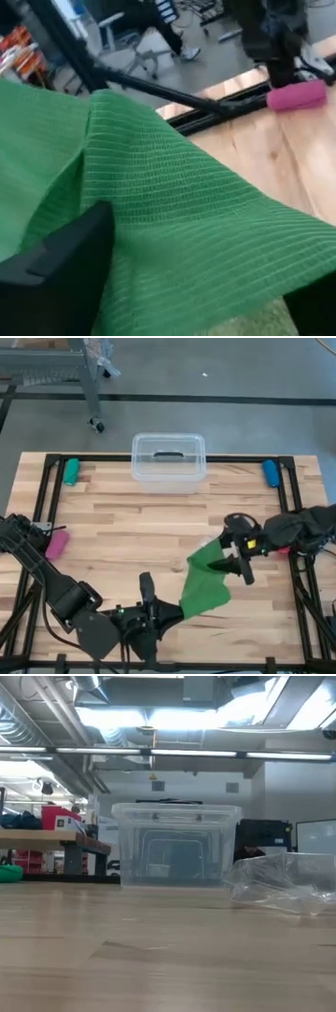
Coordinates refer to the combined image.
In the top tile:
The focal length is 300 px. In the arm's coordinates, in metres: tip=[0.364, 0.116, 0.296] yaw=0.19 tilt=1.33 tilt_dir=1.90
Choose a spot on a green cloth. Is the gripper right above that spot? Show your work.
Green cloth: at (172, 205)
Going straight down, the gripper lands at: (190, 217)
Offset right in the image ≈ -0.002 m
Offset up in the image ≈ -0.004 m
Image right, in the arm's axes = (cos(yaw), sin(yaw)) = (cos(0.19), sin(0.19)) = (0.982, 0.189)
Image up, in the arm's axes = (-sin(yaw), cos(yaw)) = (-0.189, 0.982)
Move = offset right · image right + offset up · image up = -0.002 · (0.982, 0.189) + (-0.004) · (-0.189, 0.982) = (-0.001, -0.004) m
New position = tip + move = (0.364, 0.116) + (-0.001, -0.004) = (0.363, 0.112) m
Distance to move = √((-0.001)² + (-0.004)²) = 0.004 m
Lined up (within 0.02 m)? 0.004 < 0.02, so yes
